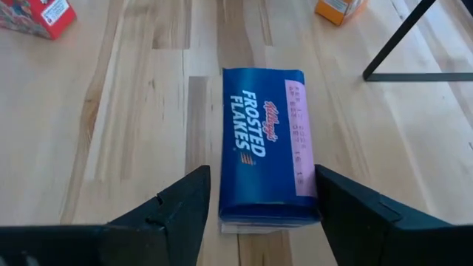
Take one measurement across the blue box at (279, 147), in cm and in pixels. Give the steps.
True size ≈ 3.7 cm
Opposite edges: (223, 153), (311, 145)
Size in the image = √((311 - 223)² + (153 - 145)²) = 88 px
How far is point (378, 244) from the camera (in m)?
0.061
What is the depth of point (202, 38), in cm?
29.2
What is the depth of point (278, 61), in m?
0.285
